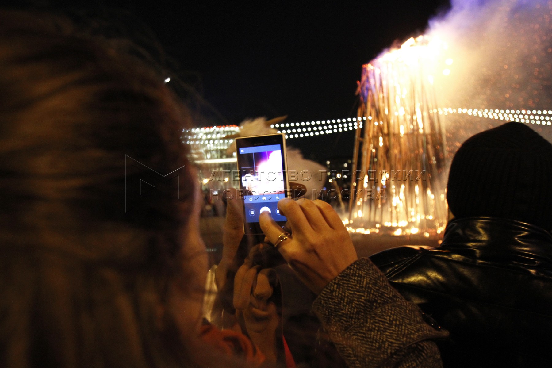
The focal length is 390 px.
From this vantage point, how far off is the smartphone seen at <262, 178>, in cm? 53.6cm.
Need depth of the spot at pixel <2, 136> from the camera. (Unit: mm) 210mm.
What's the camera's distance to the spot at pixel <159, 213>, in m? 0.244m.
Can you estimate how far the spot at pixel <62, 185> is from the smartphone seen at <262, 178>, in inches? 13.4in.
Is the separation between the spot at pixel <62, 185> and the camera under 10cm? No.
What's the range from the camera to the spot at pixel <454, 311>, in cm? 39.2cm.
